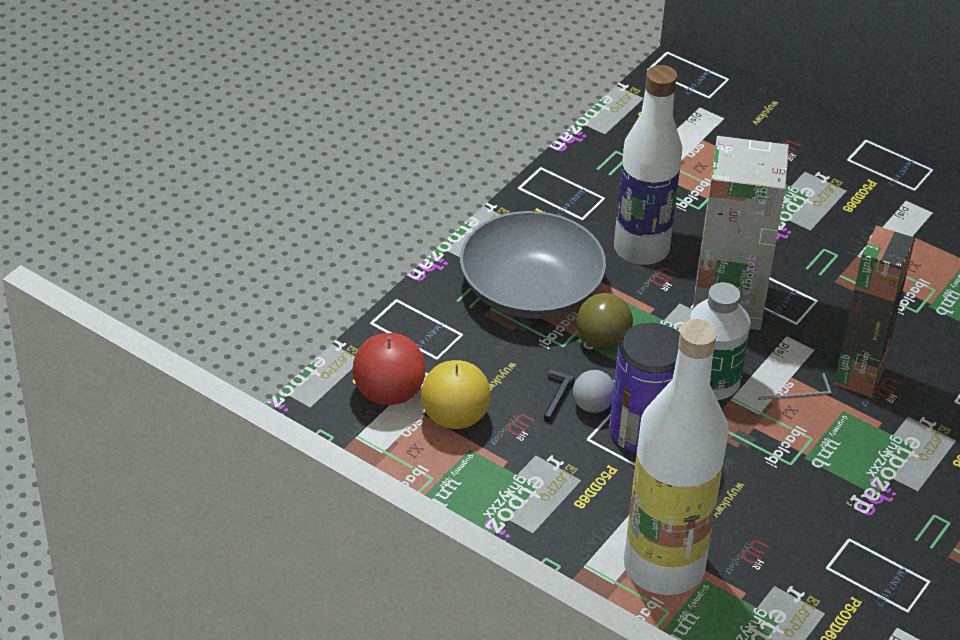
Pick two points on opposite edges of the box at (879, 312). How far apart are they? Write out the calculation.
Actual span ≈ 4.4 cm
Edges: (851, 306), (896, 316)
Apparent span = √((896 − 851)² + (316 − 306)²) = 46 px
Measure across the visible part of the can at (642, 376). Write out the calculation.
Actual span ≈ 12.9 cm
Edges: (628, 449), (653, 323)
Apparent span = √((653 − 628)² + (449 − 323)²) = 128 px
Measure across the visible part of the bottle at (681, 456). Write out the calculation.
Actual span ≈ 7.4 cm
Edges: (637, 449), (722, 463)
Apparent span = √((722 − 637)² + (463 − 449)²) = 86 px
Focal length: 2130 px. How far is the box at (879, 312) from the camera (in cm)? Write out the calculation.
Depth = focal length × actual span ÷ apparent span = 2130 × 4.4 ÷ 46 = 203.7 cm
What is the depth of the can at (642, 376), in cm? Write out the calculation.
Depth = focal length × actual span ÷ apparent span = 2130 × 12.9 ÷ 128 = 214.7 cm
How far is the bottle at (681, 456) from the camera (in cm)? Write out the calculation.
Depth = focal length × actual span ÷ apparent span = 2130 × 7.4 ÷ 86 = 183.3 cm
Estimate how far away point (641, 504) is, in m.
1.88
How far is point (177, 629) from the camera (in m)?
1.84
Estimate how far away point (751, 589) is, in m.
1.96
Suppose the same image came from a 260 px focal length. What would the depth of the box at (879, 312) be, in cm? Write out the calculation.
Depth = focal length × actual span ÷ apparent span = 260 × 4.4 ÷ 46 = 24.9 cm
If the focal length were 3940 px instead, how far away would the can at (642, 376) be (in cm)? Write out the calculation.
Depth = focal length × actual span ÷ apparent span = 3940 × 12.9 ÷ 128 = 397.1 cm
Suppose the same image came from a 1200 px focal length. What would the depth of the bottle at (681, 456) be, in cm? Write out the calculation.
Depth = focal length × actual span ÷ apparent span = 1200 × 7.4 ÷ 86 = 103.3 cm
